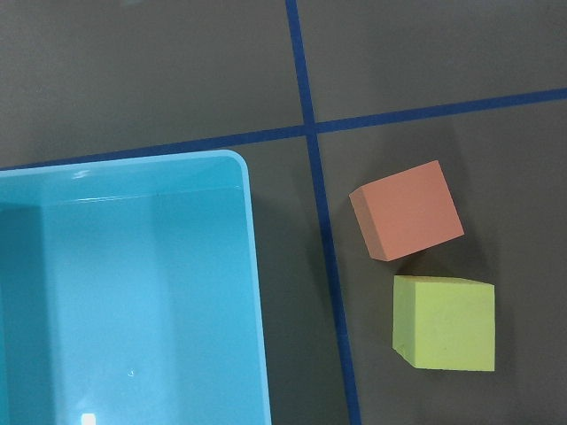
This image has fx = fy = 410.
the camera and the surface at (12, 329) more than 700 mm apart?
No
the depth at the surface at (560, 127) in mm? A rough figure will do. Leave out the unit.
375
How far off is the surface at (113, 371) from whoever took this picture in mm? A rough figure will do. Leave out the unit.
357
